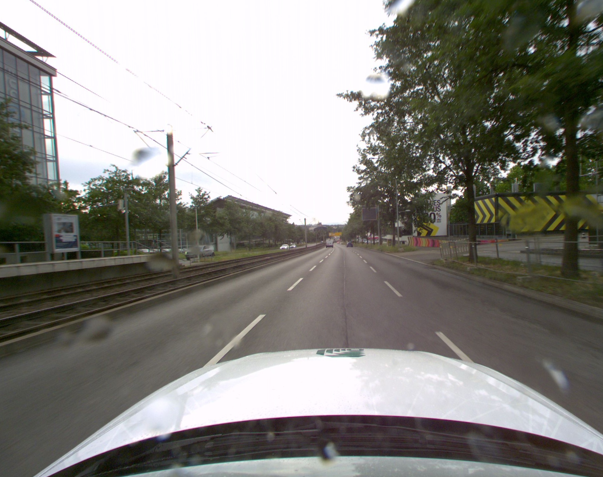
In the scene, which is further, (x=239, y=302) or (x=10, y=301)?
(x=10, y=301)

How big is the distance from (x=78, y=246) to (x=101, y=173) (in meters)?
20.6

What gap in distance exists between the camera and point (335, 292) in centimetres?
844

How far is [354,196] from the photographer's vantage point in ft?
123

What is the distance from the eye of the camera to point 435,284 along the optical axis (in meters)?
9.33

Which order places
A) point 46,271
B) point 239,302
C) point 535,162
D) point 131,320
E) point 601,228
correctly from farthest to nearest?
point 601,228
point 46,271
point 535,162
point 239,302
point 131,320

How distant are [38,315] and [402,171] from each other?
589 inches

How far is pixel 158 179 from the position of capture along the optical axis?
41840 millimetres

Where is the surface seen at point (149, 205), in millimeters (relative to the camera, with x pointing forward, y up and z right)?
(37077, 3898, -17655)

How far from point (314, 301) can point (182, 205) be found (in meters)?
41.2

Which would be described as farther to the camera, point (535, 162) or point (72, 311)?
point (535, 162)

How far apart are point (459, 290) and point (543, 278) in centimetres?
250

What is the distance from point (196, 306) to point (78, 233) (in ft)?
43.9

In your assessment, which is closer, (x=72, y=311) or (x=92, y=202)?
(x=72, y=311)

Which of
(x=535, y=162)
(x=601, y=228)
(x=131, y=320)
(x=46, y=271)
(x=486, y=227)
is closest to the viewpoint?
(x=131, y=320)

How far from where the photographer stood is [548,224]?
36936 mm

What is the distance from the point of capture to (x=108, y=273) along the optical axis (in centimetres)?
1647

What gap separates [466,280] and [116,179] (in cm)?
3726

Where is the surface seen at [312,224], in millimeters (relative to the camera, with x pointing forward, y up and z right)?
(70507, 3397, 3090)

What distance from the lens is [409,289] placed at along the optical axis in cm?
840

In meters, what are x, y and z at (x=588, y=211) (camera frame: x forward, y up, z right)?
(36.40, 3.78, 40.63)

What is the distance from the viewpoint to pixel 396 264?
684 inches

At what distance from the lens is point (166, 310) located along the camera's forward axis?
7034 mm
